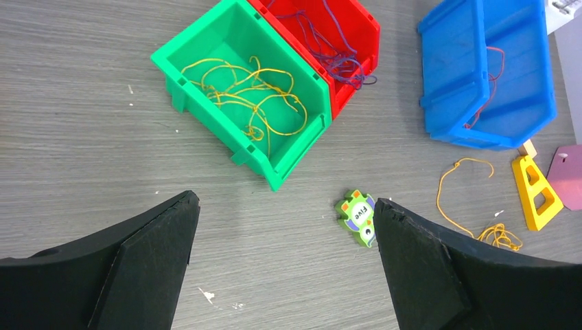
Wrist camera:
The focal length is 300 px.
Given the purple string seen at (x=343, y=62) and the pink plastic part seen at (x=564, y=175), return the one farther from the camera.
Of the pair the purple string seen at (x=343, y=62) and the pink plastic part seen at (x=564, y=175), the one farther out is the pink plastic part.

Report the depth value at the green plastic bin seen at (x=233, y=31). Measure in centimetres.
Looking through the camera, the green plastic bin seen at (x=233, y=31) is about 34.8 centimeters away.

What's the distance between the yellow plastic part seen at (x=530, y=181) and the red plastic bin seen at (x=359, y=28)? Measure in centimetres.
The yellow plastic part seen at (x=530, y=181) and the red plastic bin seen at (x=359, y=28) are 45.3 centimeters apart.

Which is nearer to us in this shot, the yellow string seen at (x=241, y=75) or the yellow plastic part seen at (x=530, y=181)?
Between the yellow string seen at (x=241, y=75) and the yellow plastic part seen at (x=530, y=181), the one more in the foreground is the yellow string.

